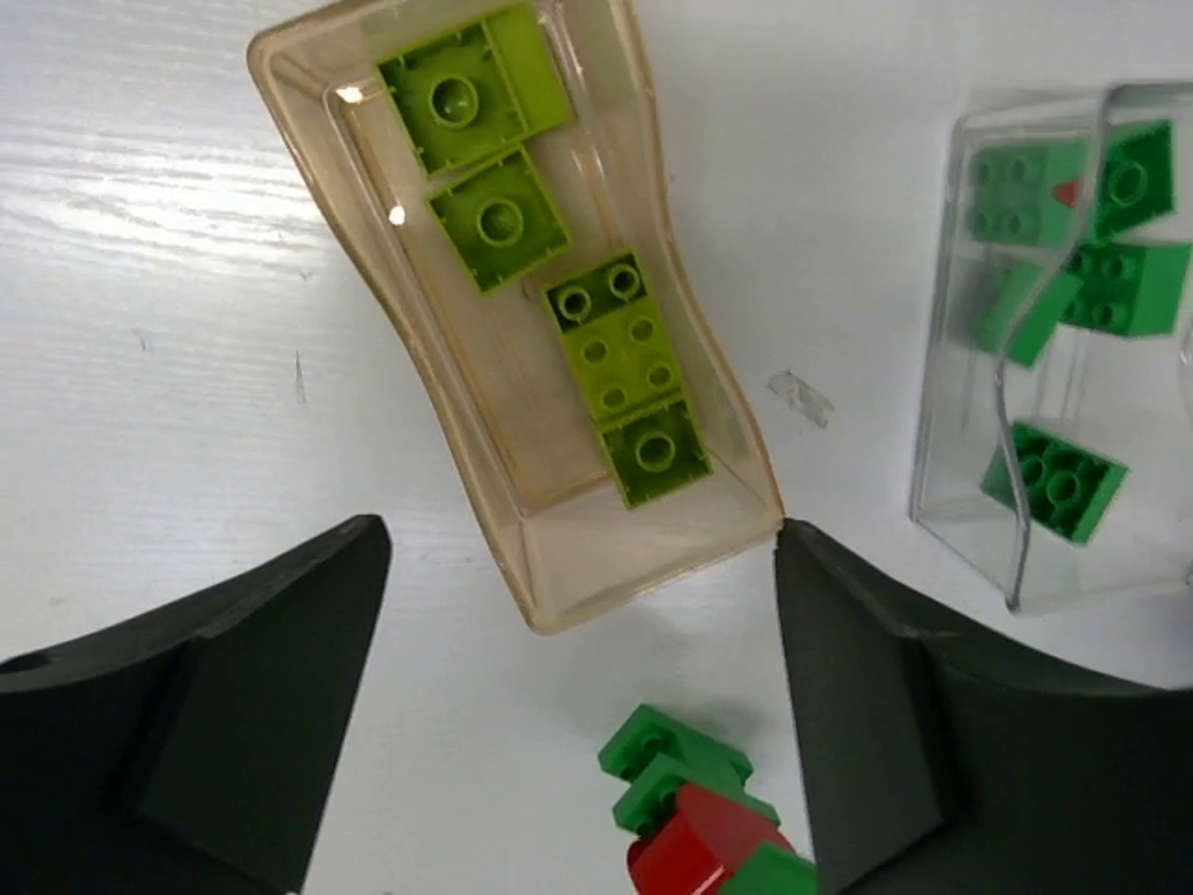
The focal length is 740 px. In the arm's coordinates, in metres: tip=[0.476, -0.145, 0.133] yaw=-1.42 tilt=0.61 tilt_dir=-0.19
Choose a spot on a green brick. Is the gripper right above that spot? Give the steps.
Green brick: at (478, 88)
Spot straight below the gripper: (509, 408)
Gap right in the image ~ -0.009 m
Gap up in the image ~ 0.095 m
Image right, in the arm's axes = (cos(yaw), sin(yaw)) = (cos(-1.42), sin(-1.42)) = (0.150, -0.989)
Image up, in the arm's axes = (-sin(yaw), cos(yaw)) = (0.989, 0.150)
Move = gap right * image right + gap up * image up = -0.009 * (0.150, -0.989) + 0.095 * (0.989, 0.150) = (0.093, 0.023) m
Goal = tip + move = (0.476, -0.145) + (0.093, 0.023) = (0.569, -0.122) m
Distance to move = sqrt(0.093**2 + 0.023**2) = 0.096 m
Lined up (within 0.02 m)? 0.096 >= 0.02, so no
